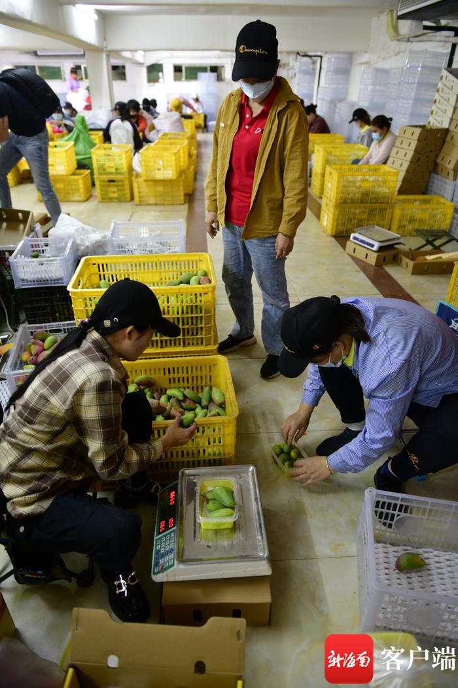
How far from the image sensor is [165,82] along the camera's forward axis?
19266 mm

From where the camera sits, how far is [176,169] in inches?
260

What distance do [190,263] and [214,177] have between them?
56 centimetres

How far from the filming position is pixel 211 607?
5.28ft

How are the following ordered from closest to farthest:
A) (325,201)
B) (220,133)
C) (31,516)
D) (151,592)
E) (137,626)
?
(137,626), (31,516), (151,592), (220,133), (325,201)

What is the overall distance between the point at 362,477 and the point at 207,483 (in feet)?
2.87

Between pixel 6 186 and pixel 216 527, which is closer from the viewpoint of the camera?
pixel 216 527

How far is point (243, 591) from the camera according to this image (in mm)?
1617

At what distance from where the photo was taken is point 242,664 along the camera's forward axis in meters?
1.24

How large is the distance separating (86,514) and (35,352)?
53.7 inches

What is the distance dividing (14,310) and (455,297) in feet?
11.0

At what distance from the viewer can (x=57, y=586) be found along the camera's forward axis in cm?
180

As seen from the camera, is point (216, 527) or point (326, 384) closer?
point (216, 527)

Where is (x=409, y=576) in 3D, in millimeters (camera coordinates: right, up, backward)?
(687, -887, -1721)

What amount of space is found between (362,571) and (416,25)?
7.42 m

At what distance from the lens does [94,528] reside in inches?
60.1

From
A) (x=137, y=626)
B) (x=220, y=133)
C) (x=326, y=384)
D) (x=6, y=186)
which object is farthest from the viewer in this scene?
(x=6, y=186)

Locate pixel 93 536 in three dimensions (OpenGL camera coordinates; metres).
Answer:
(-0.46, -0.65, -1.53)

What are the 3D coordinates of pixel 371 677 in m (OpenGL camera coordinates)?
(0.45, -1.06, -1.44)

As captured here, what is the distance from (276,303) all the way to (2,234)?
248 centimetres

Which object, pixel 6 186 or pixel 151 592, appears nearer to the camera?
pixel 151 592

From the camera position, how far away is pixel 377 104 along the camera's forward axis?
322 inches

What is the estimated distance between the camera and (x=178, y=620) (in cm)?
165
